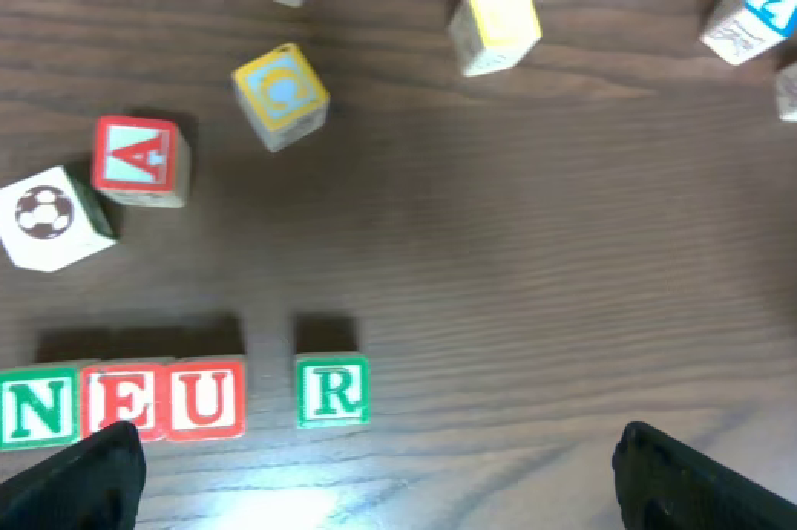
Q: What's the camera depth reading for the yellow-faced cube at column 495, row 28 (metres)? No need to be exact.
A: I'd estimate 0.23 m.
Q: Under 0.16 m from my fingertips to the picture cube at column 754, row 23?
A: No
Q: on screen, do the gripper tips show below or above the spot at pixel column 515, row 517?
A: The gripper tips appear above the spot at pixel column 515, row 517 in the photo.
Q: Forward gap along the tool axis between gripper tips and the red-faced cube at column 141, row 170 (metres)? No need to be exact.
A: 0.12 m.
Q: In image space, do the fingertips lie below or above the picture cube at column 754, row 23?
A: In the shot, the fingertips are below the picture cube at column 754, row 23.
